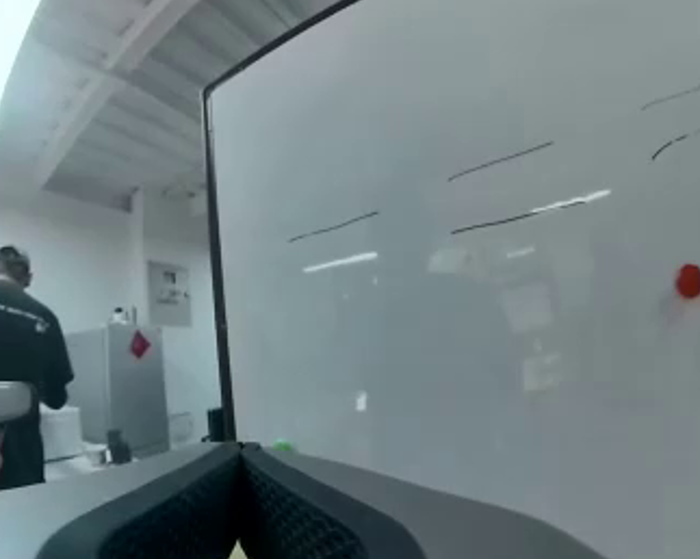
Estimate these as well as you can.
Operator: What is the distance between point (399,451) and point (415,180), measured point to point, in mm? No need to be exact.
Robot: 318 millimetres
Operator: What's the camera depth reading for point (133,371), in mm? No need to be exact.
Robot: I'd say 2033 millimetres.
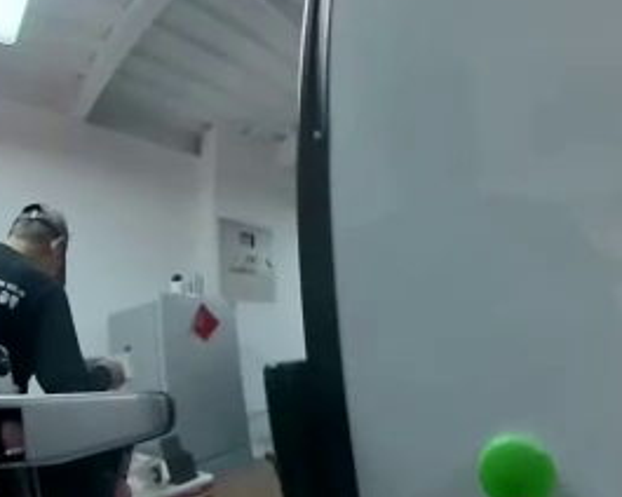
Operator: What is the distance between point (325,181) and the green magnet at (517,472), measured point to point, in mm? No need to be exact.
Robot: 158 millimetres
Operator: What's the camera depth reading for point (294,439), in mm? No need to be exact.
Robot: I'd say 157 millimetres.
